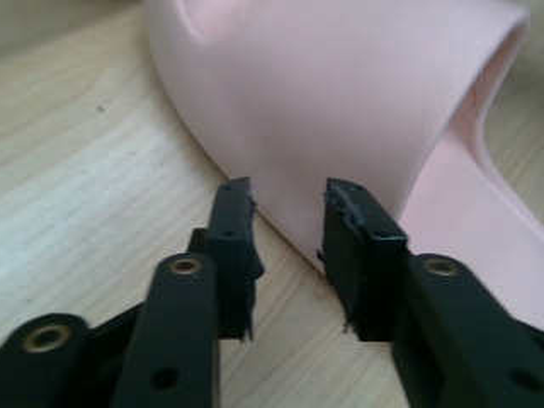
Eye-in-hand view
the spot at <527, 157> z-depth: 229 millimetres.
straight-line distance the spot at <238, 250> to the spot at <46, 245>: 87 millimetres.
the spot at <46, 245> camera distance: 125 millimetres.
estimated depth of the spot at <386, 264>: 80 millimetres.
